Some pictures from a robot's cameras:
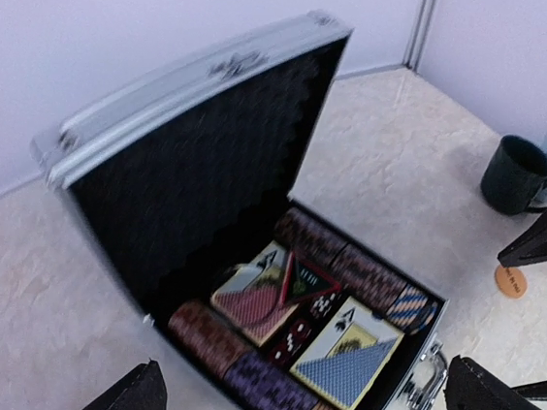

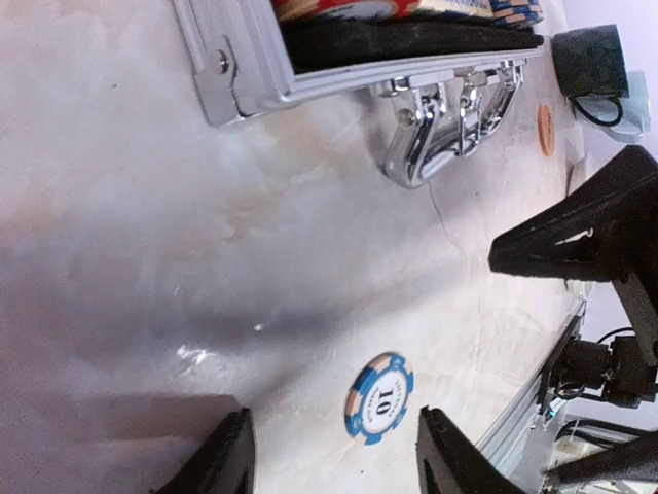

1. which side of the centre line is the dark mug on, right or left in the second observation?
Right.
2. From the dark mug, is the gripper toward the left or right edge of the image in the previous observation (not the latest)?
Left.
